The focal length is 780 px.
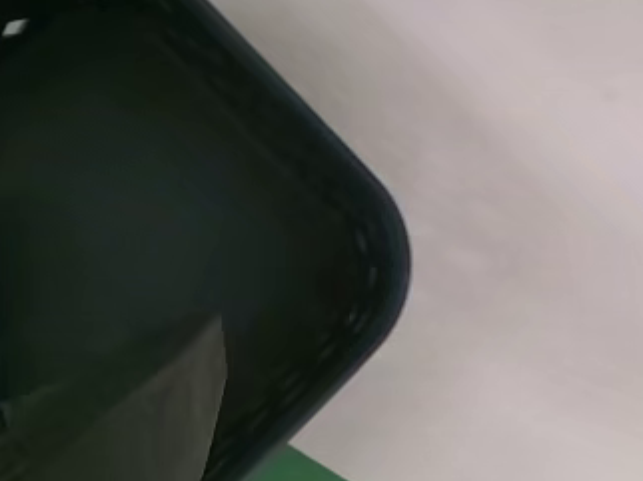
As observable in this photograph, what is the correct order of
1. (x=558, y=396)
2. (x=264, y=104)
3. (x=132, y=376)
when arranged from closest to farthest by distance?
(x=132, y=376)
(x=264, y=104)
(x=558, y=396)

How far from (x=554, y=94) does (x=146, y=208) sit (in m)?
0.129

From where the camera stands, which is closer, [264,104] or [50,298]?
[264,104]

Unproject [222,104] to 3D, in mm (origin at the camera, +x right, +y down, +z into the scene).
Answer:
(-29, -40, 233)

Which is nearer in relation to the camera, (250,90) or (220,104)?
(250,90)

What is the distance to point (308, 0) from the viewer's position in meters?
0.239

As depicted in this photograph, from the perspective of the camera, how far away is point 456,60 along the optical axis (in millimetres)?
237

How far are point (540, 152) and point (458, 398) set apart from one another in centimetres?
8.0

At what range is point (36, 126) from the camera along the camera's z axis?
9.21 inches

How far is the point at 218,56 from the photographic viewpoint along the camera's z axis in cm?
19.5

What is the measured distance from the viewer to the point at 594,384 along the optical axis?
0.756 feet

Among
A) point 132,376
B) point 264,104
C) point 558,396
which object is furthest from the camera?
point 558,396

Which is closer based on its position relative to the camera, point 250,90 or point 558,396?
point 250,90

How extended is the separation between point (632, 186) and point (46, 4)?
0.183 metres

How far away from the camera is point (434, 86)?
23.7cm

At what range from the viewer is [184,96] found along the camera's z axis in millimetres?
235

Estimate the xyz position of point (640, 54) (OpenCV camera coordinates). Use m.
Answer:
(0.103, -0.060, 0.237)

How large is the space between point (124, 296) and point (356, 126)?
0.275 ft

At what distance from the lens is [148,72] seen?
0.236 m

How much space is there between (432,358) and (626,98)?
0.103m

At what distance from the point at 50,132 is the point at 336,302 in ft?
0.315

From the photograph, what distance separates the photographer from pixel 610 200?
23.4cm

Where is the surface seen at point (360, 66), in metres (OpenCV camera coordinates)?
(0.012, -0.054, 0.237)
